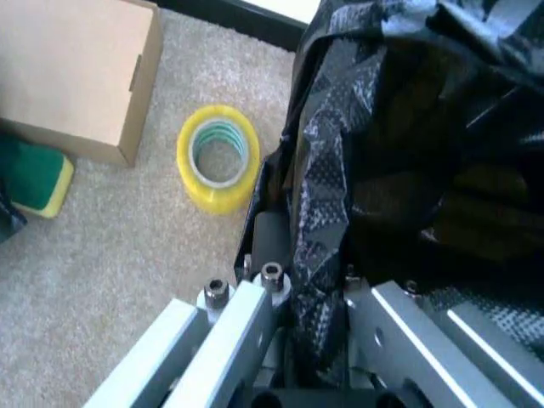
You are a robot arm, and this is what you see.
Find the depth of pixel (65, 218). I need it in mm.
377 millimeters
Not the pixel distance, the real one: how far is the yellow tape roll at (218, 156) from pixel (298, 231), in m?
0.368 meters
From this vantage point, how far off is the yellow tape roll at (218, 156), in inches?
17.6 inches
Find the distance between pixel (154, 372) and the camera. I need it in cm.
6.6 centimeters
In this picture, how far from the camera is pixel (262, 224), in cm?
13.0 centimeters
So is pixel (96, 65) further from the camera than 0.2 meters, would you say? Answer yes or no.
Yes
